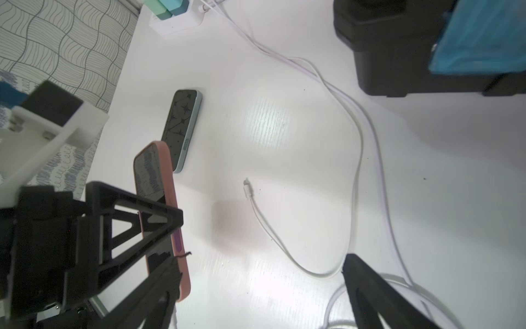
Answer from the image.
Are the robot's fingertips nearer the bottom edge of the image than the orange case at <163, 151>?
Yes.

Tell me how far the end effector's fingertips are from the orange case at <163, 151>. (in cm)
About 15.5 cm.

